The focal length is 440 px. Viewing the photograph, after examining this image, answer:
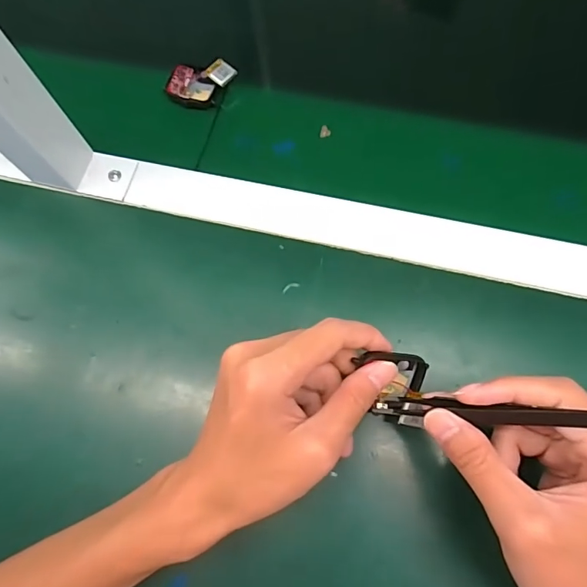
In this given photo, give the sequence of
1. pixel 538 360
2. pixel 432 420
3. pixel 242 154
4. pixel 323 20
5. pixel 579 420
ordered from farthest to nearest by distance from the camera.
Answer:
pixel 323 20
pixel 242 154
pixel 538 360
pixel 432 420
pixel 579 420

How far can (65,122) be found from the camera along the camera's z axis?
32.4 centimetres

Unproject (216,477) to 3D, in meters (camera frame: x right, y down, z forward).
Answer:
(-0.040, 0.095, 0.227)

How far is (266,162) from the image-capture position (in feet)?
1.199

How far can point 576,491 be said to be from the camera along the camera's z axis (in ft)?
0.678

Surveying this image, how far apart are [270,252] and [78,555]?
8.63 inches

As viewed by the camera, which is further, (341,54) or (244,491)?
(341,54)

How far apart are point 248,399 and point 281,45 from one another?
2.554 ft

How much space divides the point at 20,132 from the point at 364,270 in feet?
0.823

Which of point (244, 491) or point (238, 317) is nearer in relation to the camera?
point (244, 491)

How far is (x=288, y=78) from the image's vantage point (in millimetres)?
856

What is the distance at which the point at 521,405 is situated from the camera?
22.1 cm

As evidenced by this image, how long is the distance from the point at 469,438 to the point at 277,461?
0.325ft

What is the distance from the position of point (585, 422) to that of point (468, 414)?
51mm

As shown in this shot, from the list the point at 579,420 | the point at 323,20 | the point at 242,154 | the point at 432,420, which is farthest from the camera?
the point at 323,20

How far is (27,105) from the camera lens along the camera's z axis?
288mm

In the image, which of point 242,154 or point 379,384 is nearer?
point 379,384

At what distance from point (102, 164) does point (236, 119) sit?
0.118 meters

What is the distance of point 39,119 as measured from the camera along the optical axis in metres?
0.301

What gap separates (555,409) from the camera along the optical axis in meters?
0.213

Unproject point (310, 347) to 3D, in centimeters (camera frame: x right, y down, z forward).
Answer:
(0.8, 2.7, 22.6)

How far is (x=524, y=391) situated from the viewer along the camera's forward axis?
0.220m

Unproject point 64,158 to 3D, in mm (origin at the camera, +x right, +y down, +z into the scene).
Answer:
(-174, -103, 335)
